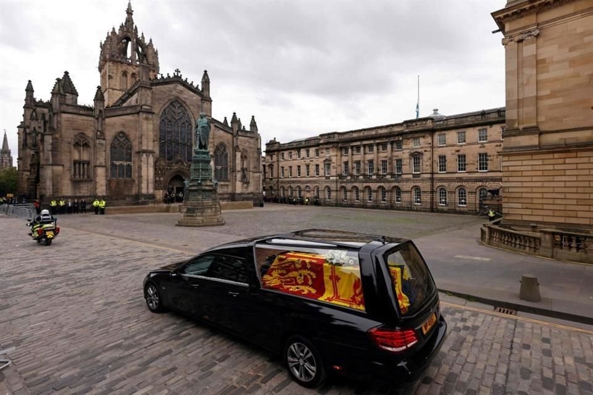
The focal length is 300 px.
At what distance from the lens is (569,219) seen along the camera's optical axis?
13188 millimetres

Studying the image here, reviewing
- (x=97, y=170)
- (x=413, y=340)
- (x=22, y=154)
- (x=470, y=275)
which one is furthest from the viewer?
(x=22, y=154)

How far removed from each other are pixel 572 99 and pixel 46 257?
21791 mm

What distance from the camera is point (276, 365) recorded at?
3.87 metres

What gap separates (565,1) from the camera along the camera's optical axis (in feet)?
44.9

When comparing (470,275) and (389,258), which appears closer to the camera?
(389,258)

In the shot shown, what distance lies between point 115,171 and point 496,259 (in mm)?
37740

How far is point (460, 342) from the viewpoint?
4.55m

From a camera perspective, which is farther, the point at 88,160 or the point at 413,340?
the point at 88,160

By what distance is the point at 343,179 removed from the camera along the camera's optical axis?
49406 millimetres

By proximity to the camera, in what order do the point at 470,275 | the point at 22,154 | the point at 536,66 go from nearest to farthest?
the point at 470,275 < the point at 536,66 < the point at 22,154

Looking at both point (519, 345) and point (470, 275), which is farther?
point (470, 275)

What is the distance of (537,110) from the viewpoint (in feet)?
46.5

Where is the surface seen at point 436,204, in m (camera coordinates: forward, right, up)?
(38.72, 17.85, -0.91)

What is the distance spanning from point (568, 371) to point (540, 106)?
14597 mm

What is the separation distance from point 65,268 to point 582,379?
11.2 metres

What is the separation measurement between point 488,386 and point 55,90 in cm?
4121

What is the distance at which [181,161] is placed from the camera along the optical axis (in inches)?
1574

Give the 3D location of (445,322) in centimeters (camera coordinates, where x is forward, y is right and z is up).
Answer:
(410, 201, -169)

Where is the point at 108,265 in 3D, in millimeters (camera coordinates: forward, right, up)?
(9039, -5601, -2033)

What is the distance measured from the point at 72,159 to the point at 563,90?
40490mm

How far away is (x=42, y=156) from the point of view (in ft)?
103

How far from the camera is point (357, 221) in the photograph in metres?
23.5
